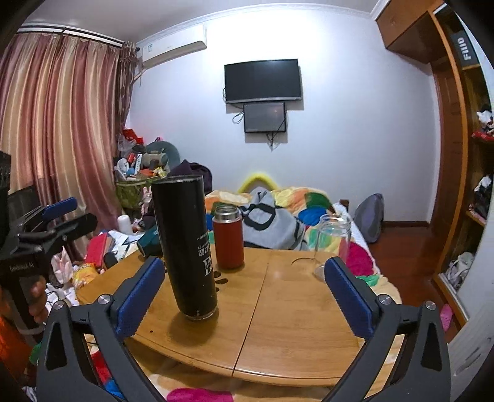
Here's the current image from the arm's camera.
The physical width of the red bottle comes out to 6 cm.
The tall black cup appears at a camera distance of 19 cm.
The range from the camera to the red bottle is 36 cm.
